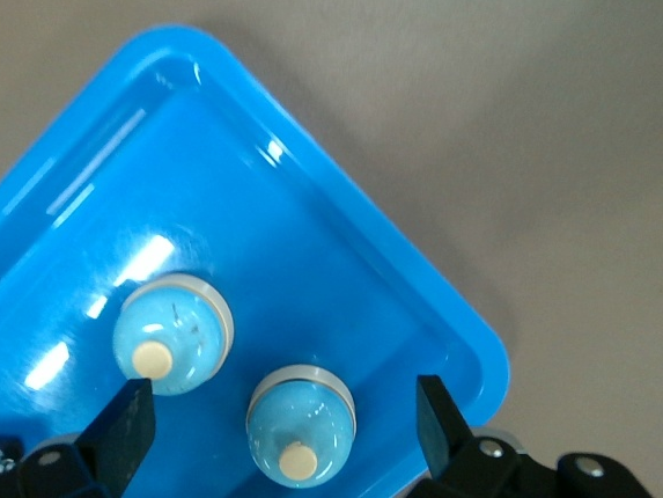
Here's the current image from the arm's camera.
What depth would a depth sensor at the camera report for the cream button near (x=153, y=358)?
8.8 inches

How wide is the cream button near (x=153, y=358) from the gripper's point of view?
0.8 inches

